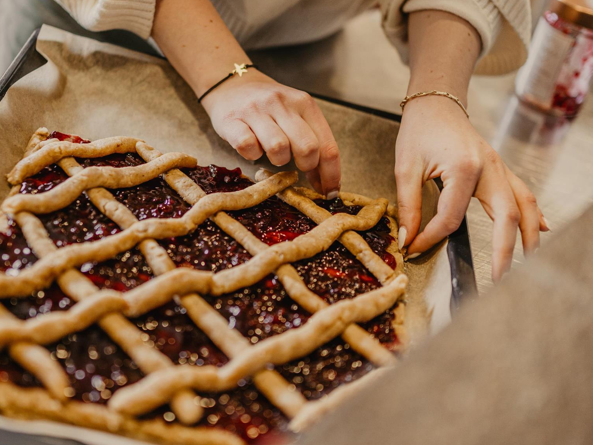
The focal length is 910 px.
camera to the gold chain bracelet at (438, 94) distance pls
I need it in cm. Answer in JSON.
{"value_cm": 81.9}
Length of the straight line joining the pastry lattice strip at (190, 303) and the gold chain bracelet at (438, 94)? I need it in cm. Answer in JSON.
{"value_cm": 31.0}
What's the straight distance from pixel (159, 341) over to the black cord bracelet at (234, 72)? I need it in cm. Answer in JSON.
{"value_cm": 27.9}
